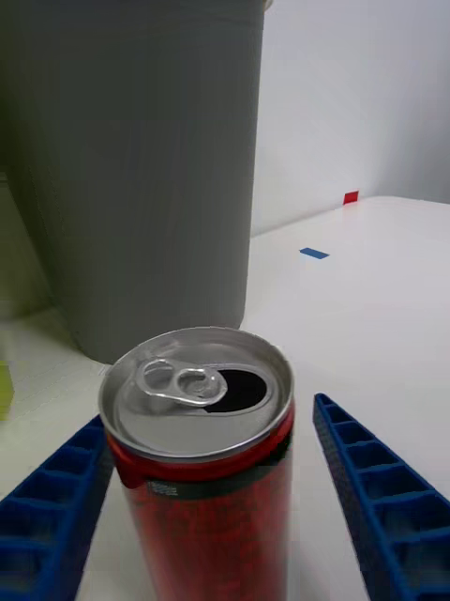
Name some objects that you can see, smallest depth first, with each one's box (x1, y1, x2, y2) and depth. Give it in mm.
- gray plastic bin: [0, 0, 263, 362], 192 mm
- blue tape piece: [300, 247, 329, 259], 475 mm
- red tape piece: [343, 191, 359, 206], 665 mm

